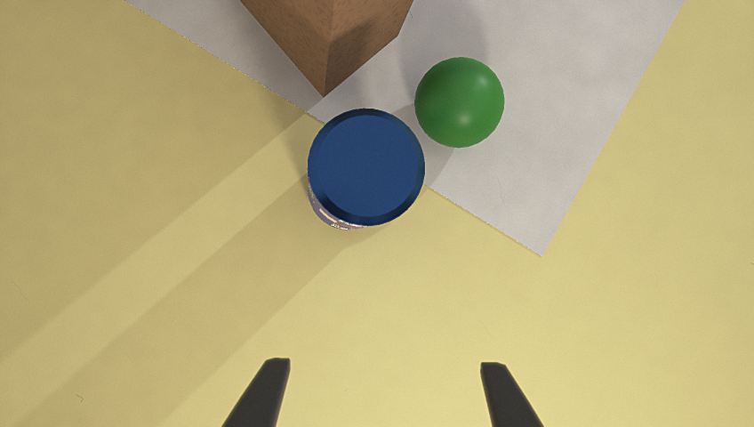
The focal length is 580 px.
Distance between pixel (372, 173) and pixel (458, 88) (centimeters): 11.4 centimeters
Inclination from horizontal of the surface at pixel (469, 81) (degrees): 13°
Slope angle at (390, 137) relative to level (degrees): 0°
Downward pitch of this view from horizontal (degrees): 83°
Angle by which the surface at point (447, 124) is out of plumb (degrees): 40°
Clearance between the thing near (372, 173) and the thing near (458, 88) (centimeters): 3.3 centimeters
